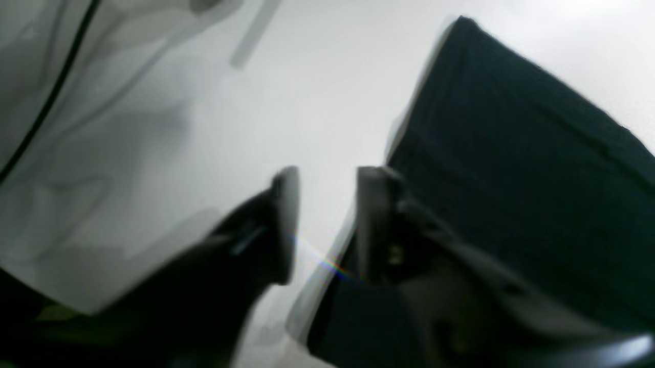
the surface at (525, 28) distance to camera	27.3 centimeters.
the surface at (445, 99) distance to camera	24.9 centimeters.
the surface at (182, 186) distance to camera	21.9 centimeters.
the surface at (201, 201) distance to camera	21.9 centimeters.
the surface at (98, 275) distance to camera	20.3 centimeters.
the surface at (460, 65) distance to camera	26.0 centimeters.
